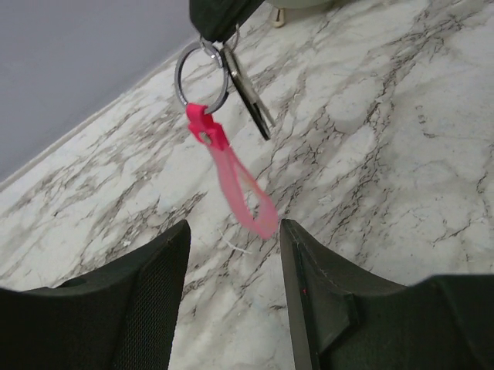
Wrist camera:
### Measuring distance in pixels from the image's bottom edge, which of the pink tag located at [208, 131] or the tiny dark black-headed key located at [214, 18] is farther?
the tiny dark black-headed key

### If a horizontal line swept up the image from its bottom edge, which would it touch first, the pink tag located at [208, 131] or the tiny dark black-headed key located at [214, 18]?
the pink tag

